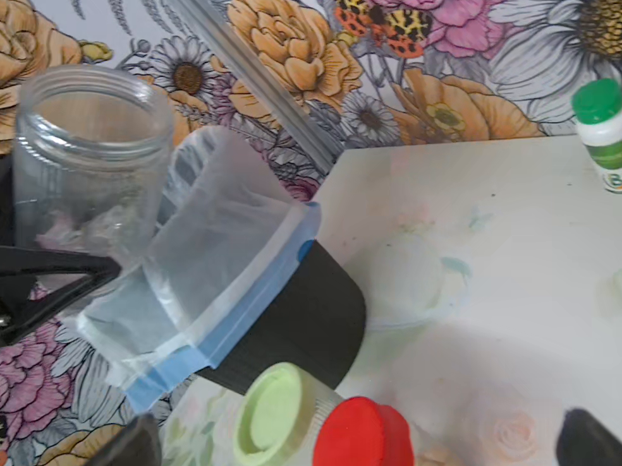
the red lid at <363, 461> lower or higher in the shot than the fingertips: lower
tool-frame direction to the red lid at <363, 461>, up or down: down
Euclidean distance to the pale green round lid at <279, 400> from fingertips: 30 centimeters
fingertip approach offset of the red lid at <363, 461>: 11 centimeters
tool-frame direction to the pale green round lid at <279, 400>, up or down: down
